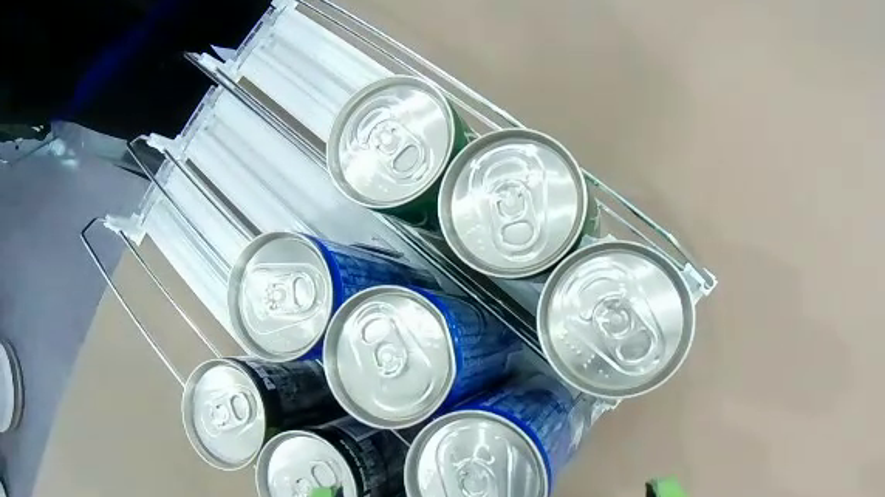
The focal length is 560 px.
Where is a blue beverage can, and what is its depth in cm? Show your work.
Pixel: (483, 466)
Edges: (430, 423), (552, 488)
Size in the image = √((552 − 430)² + (488 − 423)²) = 138 px
True size ≈ 4.8 cm
Depth = focal length × true size / size in the image = 560 × 4.8 / 138 = 19.5 cm
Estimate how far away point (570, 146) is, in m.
0.323
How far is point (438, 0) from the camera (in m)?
0.340
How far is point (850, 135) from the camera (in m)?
0.284
